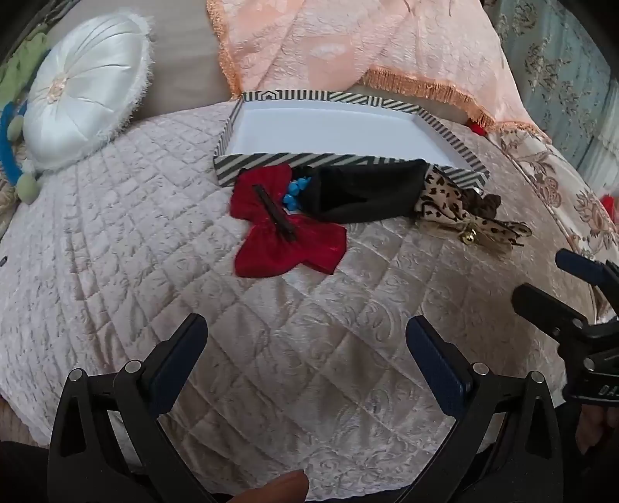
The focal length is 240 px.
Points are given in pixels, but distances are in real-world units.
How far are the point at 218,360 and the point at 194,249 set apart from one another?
0.089 metres

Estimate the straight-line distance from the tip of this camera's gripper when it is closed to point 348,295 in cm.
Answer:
4.0

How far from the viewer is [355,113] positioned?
361 mm

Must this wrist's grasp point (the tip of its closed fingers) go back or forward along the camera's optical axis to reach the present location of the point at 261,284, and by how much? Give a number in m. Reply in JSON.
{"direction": "forward", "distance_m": 0.028}

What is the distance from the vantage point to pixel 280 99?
0.342 meters

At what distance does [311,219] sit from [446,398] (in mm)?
142

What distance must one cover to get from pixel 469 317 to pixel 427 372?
9.9 centimetres

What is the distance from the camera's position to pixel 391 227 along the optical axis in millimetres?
201

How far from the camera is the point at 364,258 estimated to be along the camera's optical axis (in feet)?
0.582

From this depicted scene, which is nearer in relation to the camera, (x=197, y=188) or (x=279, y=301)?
(x=279, y=301)

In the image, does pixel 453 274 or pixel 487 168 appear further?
pixel 487 168

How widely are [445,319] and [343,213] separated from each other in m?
0.108

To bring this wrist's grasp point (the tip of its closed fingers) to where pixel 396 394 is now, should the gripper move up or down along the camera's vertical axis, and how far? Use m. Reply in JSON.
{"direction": "down", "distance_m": 0.050}

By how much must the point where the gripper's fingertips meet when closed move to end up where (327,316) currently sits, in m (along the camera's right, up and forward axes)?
(0.014, -0.005, 0.017)

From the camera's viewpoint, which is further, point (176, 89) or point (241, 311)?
point (176, 89)

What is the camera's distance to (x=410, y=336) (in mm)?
100

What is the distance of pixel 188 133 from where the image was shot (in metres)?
0.307

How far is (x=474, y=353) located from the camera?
0.427ft

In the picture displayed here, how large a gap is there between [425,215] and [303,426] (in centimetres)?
18.4

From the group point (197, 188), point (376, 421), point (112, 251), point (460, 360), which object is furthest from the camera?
point (197, 188)

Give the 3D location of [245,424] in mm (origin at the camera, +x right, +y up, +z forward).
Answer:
(-34, -95, 105)

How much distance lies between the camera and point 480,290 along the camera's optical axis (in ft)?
0.531

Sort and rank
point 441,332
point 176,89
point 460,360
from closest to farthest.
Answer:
point 460,360, point 441,332, point 176,89

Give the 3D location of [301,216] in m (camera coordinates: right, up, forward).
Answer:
(-0.003, 0.027, 0.172)

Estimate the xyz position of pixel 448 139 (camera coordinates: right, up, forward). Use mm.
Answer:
(226, 182, 297)

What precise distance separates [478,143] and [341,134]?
35.3cm

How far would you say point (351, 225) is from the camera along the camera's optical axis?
0.199m
